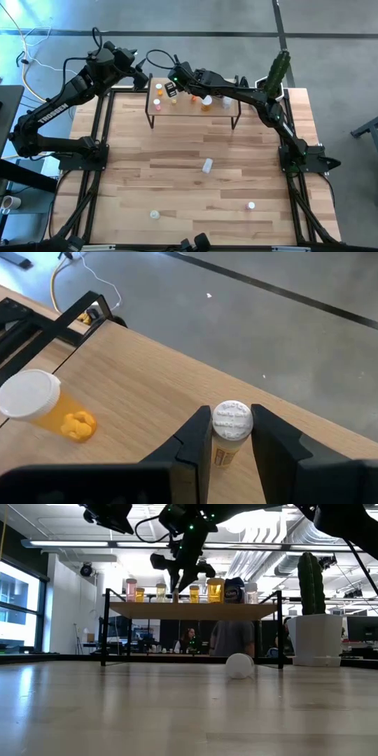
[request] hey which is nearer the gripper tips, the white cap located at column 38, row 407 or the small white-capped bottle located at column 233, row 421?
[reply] the small white-capped bottle
